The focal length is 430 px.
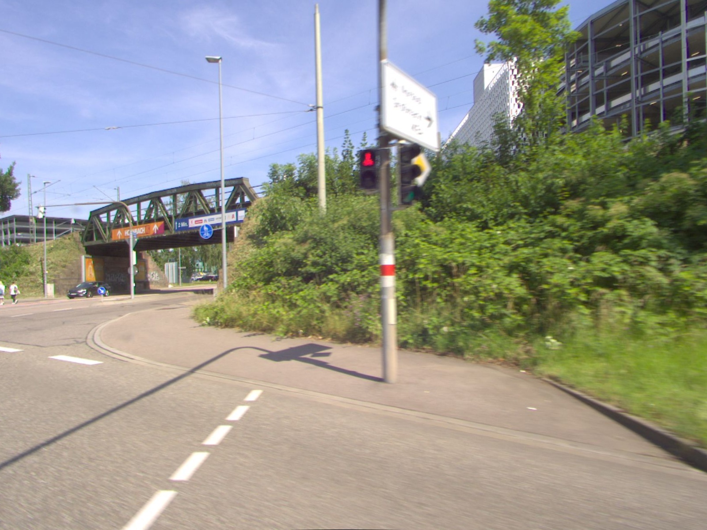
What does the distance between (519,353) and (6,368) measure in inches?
344

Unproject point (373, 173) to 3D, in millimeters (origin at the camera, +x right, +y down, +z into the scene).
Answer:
(277, -1216, 6028)

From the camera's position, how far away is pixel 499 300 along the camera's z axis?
27.3 feet

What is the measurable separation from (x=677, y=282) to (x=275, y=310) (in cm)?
780

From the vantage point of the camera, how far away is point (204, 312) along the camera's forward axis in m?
13.0

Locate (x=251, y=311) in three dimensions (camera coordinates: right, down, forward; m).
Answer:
(-2.67, 1.17, 11.27)

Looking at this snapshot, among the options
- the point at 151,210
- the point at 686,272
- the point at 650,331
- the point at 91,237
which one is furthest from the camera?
the point at 91,237

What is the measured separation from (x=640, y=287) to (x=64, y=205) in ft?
106

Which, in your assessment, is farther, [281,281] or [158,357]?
[281,281]

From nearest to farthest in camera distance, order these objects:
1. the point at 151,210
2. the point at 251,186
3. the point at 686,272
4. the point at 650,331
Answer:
the point at 650,331 → the point at 686,272 → the point at 251,186 → the point at 151,210

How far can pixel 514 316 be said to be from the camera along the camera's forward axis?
794cm

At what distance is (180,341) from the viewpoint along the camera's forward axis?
9.76 metres

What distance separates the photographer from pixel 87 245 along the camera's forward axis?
46.9m

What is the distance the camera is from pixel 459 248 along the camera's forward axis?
932 centimetres

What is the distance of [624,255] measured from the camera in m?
7.60

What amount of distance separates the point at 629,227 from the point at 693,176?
2.72 m

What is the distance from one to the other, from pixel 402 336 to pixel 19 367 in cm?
686

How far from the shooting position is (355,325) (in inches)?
370

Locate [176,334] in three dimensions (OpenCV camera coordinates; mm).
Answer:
(-4550, 1711, 11007)

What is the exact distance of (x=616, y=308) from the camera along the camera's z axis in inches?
278

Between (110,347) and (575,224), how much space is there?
10.2 meters

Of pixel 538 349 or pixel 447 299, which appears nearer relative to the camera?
pixel 538 349

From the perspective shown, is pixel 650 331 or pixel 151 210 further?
pixel 151 210
